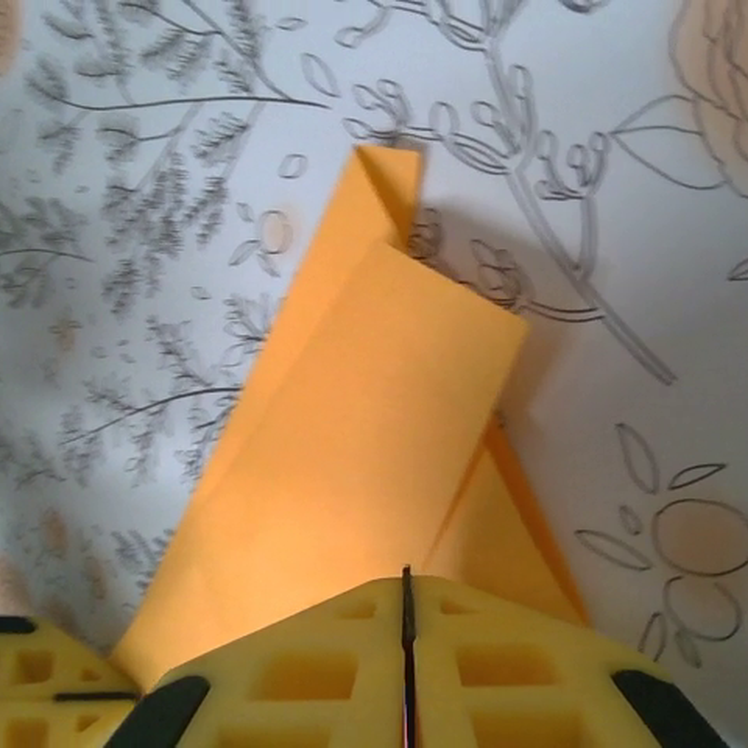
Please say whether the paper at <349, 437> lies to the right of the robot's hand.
No
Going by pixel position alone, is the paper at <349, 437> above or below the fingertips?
Above
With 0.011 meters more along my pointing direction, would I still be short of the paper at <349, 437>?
Yes
